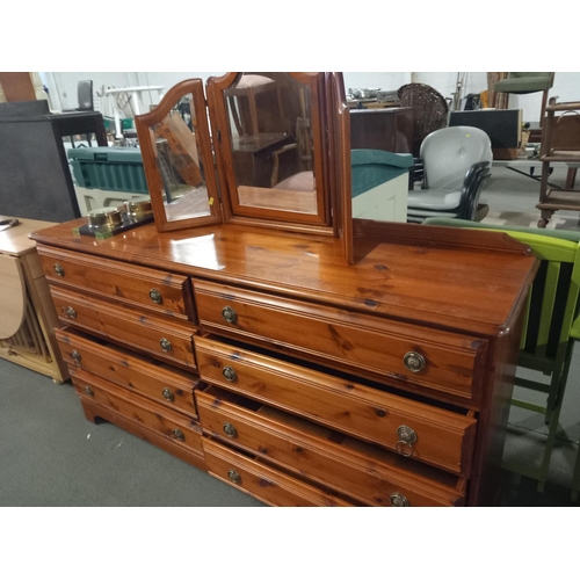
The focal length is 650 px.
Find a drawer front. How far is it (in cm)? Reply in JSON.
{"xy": [347, 338], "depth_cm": 147.1}
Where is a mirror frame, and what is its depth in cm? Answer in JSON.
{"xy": [319, 157], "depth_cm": 170.9}
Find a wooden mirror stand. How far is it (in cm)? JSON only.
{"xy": [252, 153], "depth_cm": 183.1}
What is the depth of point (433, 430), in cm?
143.3
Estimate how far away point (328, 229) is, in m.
1.773
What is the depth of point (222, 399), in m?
1.804
